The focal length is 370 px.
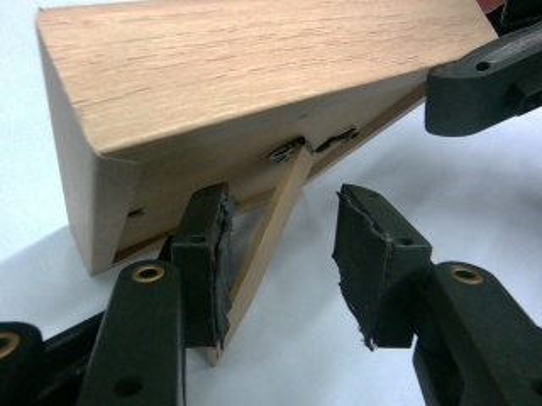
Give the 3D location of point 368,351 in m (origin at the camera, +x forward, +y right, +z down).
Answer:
(0.158, 0.041, 0.063)

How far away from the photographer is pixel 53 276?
14.7 cm

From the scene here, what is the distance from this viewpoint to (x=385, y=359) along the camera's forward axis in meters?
0.157

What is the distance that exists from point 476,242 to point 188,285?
0.648ft

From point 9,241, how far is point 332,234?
0.151 meters

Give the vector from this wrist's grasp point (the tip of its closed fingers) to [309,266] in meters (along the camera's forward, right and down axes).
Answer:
(0.065, 0.015, 0.023)

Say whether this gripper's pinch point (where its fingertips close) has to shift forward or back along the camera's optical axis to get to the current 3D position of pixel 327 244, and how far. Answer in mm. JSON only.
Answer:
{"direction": "forward", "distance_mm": 76}

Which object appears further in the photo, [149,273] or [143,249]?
[143,249]

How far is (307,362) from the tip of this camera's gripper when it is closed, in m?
0.067

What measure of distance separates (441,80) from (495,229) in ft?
0.542

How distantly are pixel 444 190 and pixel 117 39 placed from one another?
0.226 metres

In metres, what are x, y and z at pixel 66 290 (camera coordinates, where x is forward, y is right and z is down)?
(0.145, -0.083, 0.036)

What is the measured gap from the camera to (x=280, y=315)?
15.9 cm

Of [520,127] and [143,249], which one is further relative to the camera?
[520,127]

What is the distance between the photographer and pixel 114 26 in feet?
0.199

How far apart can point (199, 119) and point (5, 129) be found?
186 mm

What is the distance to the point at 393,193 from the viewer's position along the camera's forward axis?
227 mm

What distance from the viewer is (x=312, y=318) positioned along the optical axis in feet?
0.530

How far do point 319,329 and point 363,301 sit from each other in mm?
82

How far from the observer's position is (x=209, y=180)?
3.90 inches

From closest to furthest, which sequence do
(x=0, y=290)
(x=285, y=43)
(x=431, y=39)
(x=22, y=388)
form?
1. (x=22, y=388)
2. (x=285, y=43)
3. (x=431, y=39)
4. (x=0, y=290)

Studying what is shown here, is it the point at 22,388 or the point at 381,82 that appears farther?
the point at 381,82

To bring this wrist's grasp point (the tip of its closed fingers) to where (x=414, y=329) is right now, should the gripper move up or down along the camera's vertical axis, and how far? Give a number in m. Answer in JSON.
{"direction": "down", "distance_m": 0.018}

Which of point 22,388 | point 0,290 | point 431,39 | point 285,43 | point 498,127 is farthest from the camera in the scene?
point 498,127

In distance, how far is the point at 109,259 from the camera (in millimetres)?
133

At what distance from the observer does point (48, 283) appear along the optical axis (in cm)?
14.4

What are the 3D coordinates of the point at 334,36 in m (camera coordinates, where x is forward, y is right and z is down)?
(0.084, 0.014, -0.038)
